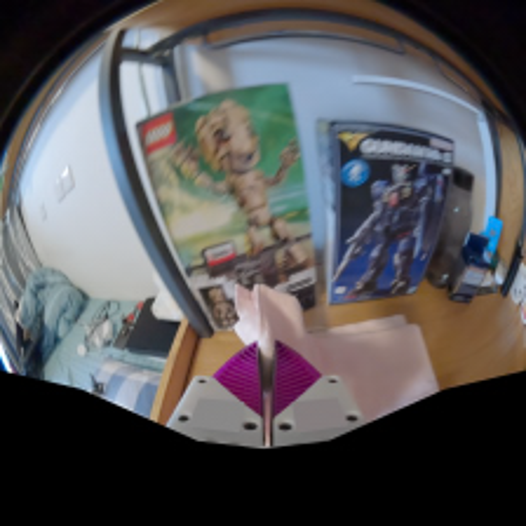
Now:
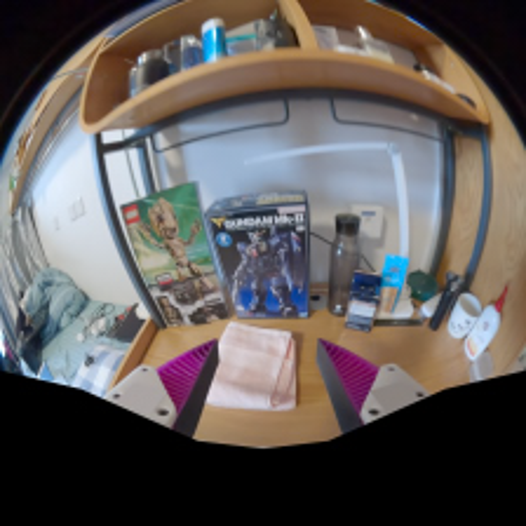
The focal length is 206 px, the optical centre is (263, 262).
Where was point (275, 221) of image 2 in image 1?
[426, 156]
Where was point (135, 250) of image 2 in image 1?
[160, 203]
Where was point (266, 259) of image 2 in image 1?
[404, 211]
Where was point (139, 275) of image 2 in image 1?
[169, 252]
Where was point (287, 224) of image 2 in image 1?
[437, 162]
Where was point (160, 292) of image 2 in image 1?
[209, 278]
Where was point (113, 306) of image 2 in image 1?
[119, 303]
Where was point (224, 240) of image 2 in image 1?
[355, 174]
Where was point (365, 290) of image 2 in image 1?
[475, 254]
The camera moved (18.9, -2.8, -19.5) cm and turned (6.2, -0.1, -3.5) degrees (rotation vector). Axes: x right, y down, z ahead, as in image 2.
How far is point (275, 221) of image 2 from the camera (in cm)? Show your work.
Match in image 1: (426, 156)
Lens distortion: too large to triangulate
Depth ≈ 37.2 cm
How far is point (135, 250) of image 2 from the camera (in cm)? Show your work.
Match in image 1: (160, 203)
Lens distortion: too large to triangulate
Depth ≈ 43.0 cm
